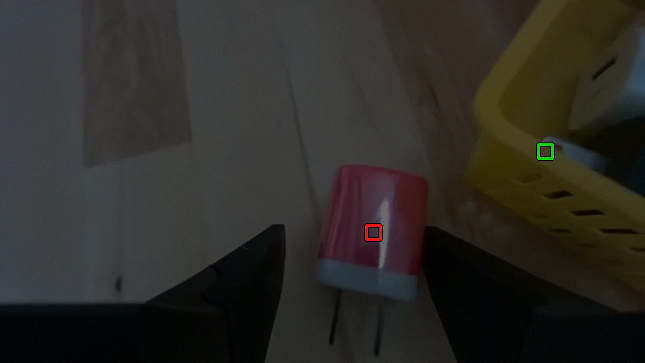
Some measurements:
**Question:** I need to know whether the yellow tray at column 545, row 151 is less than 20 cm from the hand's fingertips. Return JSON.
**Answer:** {"estimate": true}

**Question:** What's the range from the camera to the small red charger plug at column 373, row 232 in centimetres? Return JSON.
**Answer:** {"estimate_cm": 9.0}

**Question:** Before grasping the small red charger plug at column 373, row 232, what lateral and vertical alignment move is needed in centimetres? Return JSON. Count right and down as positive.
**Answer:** {"right_cm": 0.3, "down_cm": -1.2}

